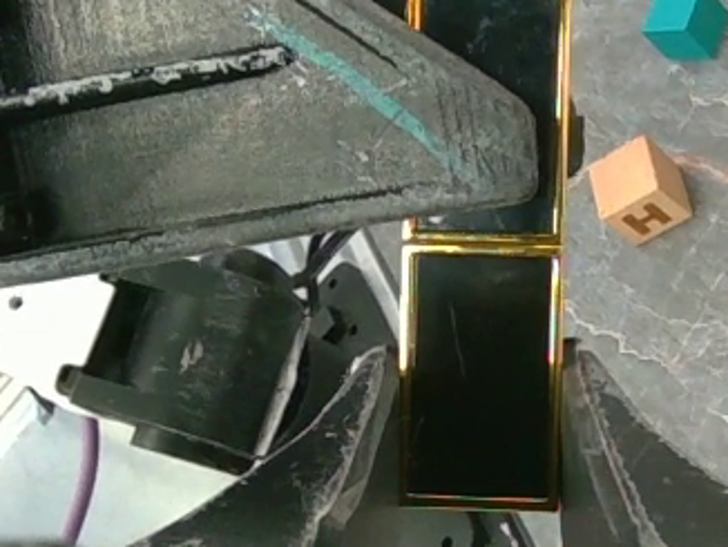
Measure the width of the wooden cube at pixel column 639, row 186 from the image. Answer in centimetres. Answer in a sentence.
The physical width of the wooden cube at pixel column 639, row 186 comes out to 4.0 centimetres.
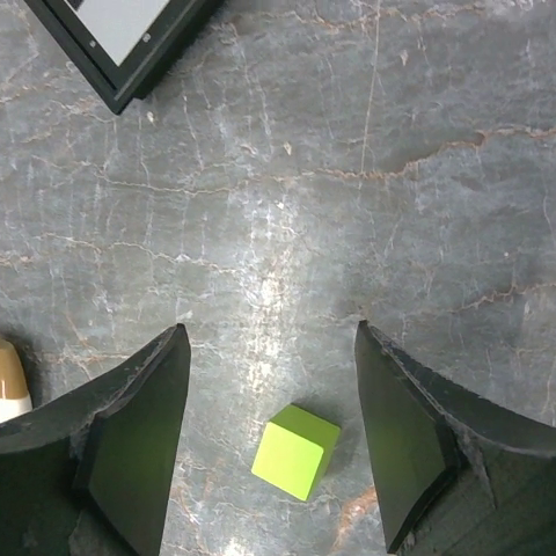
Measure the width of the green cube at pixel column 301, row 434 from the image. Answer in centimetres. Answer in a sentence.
The physical width of the green cube at pixel column 301, row 434 comes out to 2.8 centimetres.
